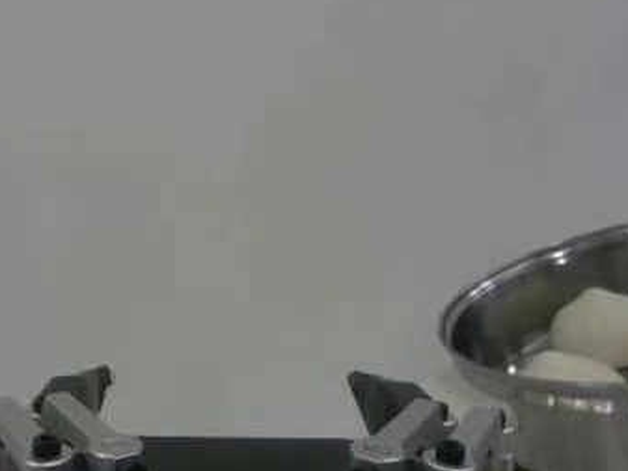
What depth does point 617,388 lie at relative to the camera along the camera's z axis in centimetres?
33.2

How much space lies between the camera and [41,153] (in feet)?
2.078

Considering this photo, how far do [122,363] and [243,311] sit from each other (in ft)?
0.497

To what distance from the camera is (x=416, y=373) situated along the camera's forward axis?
2.358ft

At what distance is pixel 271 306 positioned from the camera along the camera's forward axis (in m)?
0.687

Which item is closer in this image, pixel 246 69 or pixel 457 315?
pixel 457 315

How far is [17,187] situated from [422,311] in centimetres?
46.9

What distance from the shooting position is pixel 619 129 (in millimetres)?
702

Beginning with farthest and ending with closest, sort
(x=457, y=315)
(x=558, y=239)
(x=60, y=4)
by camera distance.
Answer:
(x=558, y=239) → (x=60, y=4) → (x=457, y=315)

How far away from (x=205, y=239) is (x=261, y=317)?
0.108 meters

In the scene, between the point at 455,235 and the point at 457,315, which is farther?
the point at 455,235

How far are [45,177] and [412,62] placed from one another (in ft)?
1.358

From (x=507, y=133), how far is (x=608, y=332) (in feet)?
0.872

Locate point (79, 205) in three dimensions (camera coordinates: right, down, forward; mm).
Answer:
(-259, -33, 646)

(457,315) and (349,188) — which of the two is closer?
(457,315)

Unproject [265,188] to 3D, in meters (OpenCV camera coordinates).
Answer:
(-0.055, -0.051, 0.669)

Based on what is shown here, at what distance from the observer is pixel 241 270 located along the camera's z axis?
67.8 cm

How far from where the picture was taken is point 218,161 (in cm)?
65.8

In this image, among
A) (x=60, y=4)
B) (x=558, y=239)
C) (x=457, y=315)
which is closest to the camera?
(x=457, y=315)

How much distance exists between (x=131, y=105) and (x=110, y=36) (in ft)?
0.250

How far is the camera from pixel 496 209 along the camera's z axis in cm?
70.0

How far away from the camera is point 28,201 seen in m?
0.638

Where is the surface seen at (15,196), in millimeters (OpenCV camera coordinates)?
(-330, -43, 635)
